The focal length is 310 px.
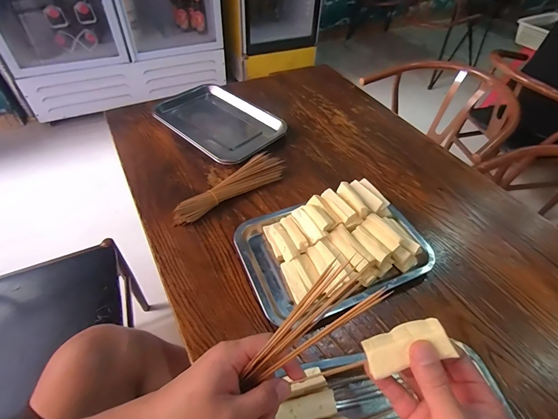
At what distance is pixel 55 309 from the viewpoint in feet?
2.559

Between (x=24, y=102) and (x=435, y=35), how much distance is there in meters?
2.733

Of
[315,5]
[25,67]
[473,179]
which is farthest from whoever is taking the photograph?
[315,5]

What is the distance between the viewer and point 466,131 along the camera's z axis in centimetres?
152.2

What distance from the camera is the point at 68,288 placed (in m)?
0.795

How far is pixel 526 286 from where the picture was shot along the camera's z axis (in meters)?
0.527

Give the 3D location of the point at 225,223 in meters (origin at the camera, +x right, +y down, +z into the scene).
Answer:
(-0.100, 0.026, 0.579)

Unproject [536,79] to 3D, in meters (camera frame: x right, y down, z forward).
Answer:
(1.035, -0.523, 1.249)

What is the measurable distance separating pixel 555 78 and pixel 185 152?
1432 millimetres

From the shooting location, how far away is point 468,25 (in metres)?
2.192

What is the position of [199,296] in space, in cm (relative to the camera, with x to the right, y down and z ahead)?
(-12.2, 13.3, 47.9)

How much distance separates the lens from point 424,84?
7.766 feet

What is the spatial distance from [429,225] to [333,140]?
0.305m

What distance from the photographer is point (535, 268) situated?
55.3 centimetres

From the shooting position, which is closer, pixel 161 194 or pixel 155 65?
pixel 161 194

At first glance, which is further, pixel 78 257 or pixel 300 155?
pixel 78 257

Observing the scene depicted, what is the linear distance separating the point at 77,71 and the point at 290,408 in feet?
6.355

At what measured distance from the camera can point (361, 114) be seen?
0.847 meters

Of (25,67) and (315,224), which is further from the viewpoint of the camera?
(25,67)

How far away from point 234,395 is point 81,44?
2.098m

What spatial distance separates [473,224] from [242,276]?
0.465m

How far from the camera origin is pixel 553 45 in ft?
3.915

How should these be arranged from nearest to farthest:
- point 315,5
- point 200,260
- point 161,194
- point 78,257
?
point 200,260 < point 161,194 < point 78,257 < point 315,5
